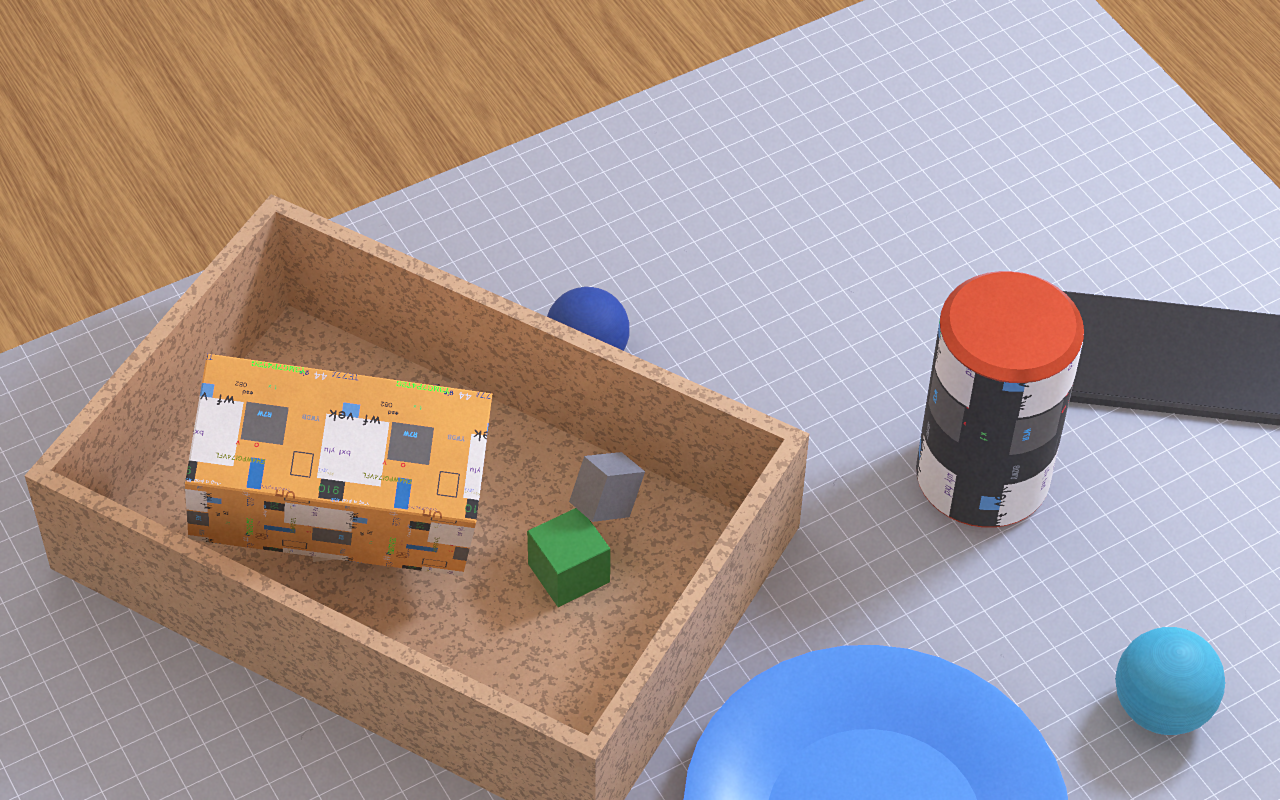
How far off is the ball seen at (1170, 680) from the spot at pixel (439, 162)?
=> around 1.25 metres
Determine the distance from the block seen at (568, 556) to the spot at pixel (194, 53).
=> around 1.27 metres
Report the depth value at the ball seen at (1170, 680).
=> around 1.20 metres
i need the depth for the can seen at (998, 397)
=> around 1.22 metres
